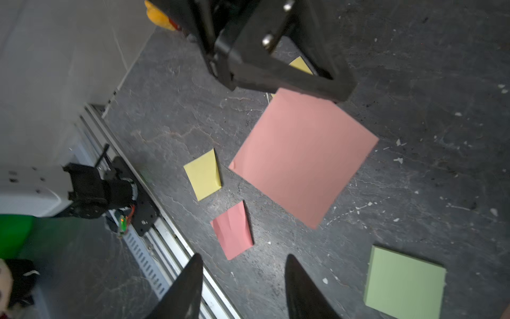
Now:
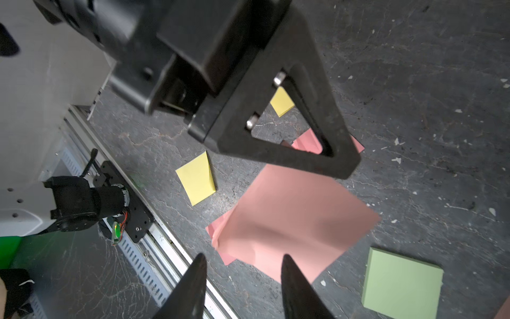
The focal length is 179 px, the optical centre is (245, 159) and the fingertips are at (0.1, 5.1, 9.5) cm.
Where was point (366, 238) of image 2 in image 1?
[368, 236]
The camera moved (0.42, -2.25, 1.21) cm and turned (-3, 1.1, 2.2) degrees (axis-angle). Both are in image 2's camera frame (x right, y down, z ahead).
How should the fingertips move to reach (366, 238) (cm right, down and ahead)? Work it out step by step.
Match in image 1: (368, 236)
Lens distortion: small
With the camera's turn undone = (368, 236) rotated by (3, -1.1, -2.2) degrees = (363, 220)
Shift in y = 220 - 238 = -18 px
Pixels from centre = 220 - 159 = 61 px
Depth = (focal length · move down - pixels from centre · move ahead) / shift = (179 · (-2.25) - 61 · 1.21) / (-18) = (-402.75 - 73.81) / (-18) = -476.56 / (-18) = 26.5 cm
Right of the camera ≈ 18.0 cm
Down from the camera ≈ 10.9 cm
Offset = (right, down, depth) - fingertips = (18.0, 10.9, 26.5) - (0.1, 5.1, 9.5) = (17.9, 5.8, 17.0) cm
If I closed now, would that point be between the fingertips? no
